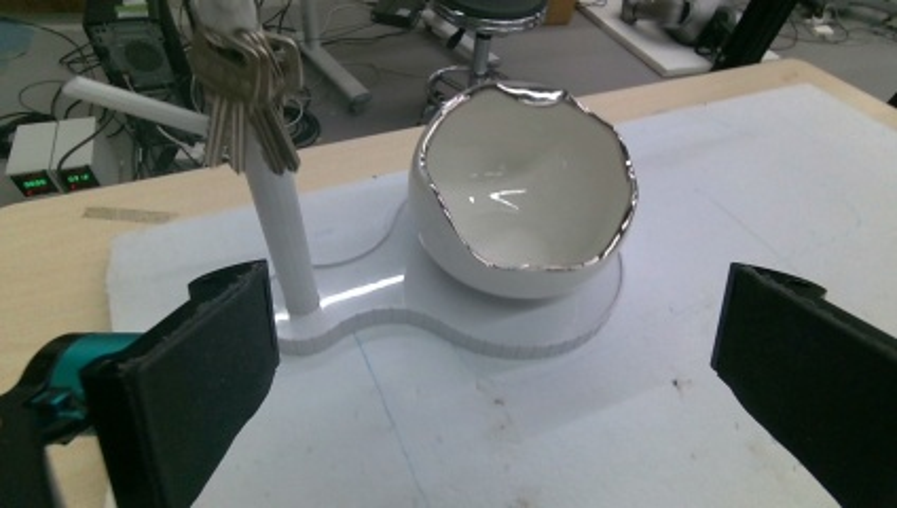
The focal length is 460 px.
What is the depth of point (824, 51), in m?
2.369
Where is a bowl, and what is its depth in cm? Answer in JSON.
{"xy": [525, 189], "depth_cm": 32.9}
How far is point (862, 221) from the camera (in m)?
0.413
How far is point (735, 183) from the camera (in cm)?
43.2
